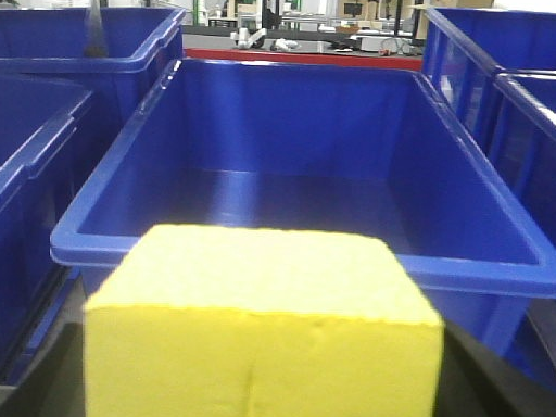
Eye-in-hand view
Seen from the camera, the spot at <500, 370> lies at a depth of 83mm.
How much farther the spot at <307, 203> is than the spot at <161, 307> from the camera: 670mm.
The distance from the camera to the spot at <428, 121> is 656mm.
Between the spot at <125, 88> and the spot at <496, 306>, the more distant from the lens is the spot at <125, 88>.
